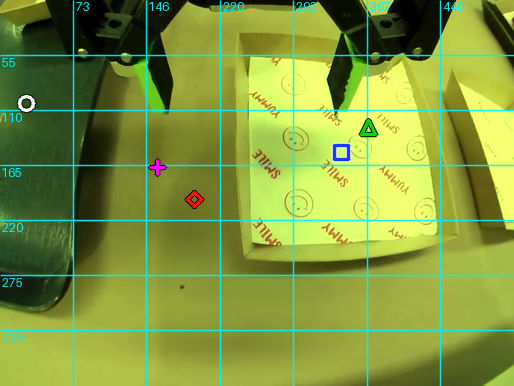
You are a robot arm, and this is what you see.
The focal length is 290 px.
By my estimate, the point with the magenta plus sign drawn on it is 17.1 centimetres from the camera.
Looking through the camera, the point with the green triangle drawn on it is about 19.3 centimetres away.
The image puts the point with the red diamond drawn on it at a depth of 16.7 centimetres.
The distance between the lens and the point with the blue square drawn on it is 18.5 centimetres.
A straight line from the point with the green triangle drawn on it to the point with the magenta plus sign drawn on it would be 14.4 centimetres long.
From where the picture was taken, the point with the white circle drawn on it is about 17.0 centimetres away.
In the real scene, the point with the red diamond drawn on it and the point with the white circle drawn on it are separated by 16.0 centimetres, point to point.
